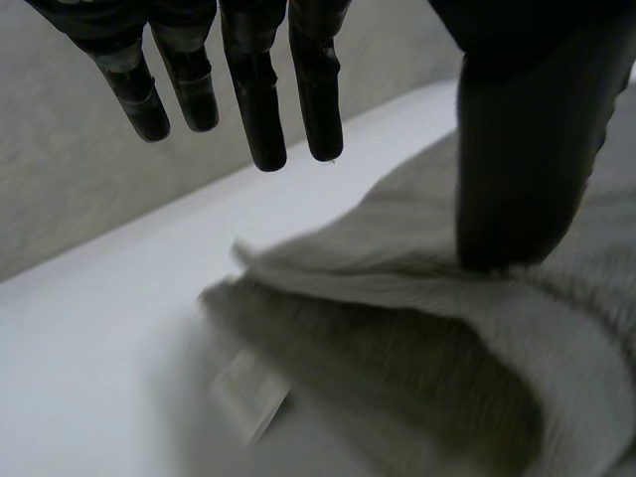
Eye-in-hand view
The camera sees point x=169, y=218 at a depth of five hundred fifty-one millimetres.
Point x=179, y=173 has a depth from the camera of six hundred forty-seven millimetres.
The camera is separated from point x=57, y=155 by five hundred forty-four millimetres.
The depth of point x=39, y=238 is five hundred forty-seven millimetres.
A straight line from point x=39, y=238 to point x=25, y=68 would be two hundred twenty-nine millimetres long.
